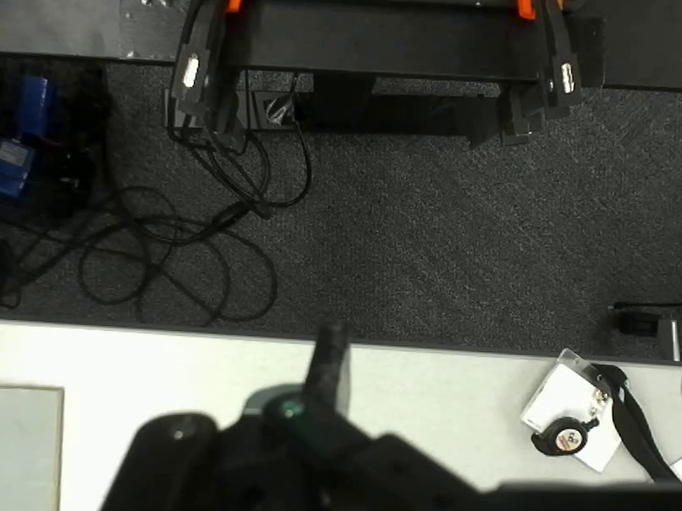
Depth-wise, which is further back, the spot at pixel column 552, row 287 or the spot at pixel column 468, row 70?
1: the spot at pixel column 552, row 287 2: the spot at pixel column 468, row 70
1
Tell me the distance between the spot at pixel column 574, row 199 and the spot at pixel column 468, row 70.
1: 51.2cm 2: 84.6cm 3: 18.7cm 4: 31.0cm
2
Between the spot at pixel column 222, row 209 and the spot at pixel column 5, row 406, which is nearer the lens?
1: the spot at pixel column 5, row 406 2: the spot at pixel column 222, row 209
1
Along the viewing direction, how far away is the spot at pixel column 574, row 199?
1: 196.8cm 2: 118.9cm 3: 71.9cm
2
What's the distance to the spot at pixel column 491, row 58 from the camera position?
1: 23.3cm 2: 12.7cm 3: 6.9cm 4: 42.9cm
4
